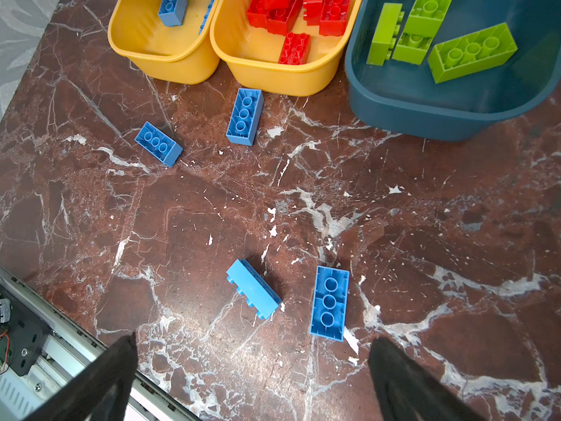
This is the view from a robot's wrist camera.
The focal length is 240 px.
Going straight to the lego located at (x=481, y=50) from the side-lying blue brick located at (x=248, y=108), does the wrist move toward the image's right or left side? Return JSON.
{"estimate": "right"}
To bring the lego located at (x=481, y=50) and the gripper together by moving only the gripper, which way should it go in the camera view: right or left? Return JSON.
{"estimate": "right"}
